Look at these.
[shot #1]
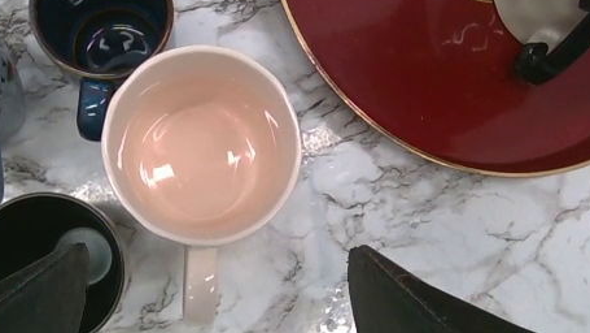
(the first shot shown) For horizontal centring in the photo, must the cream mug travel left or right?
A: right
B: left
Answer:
A
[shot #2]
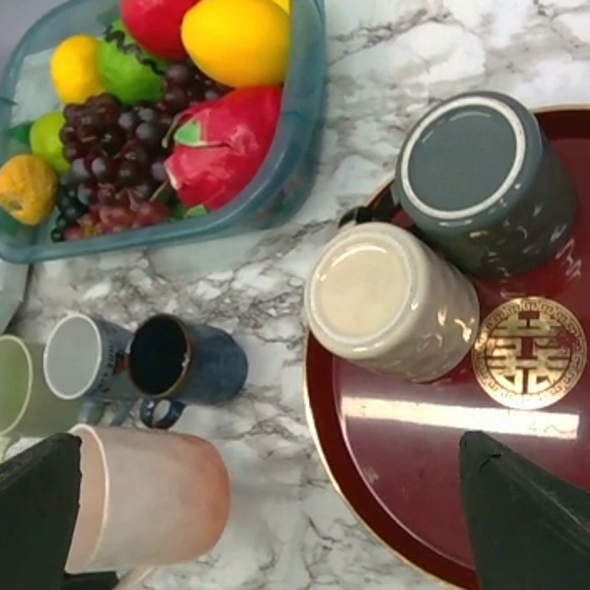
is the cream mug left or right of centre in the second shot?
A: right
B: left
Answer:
A
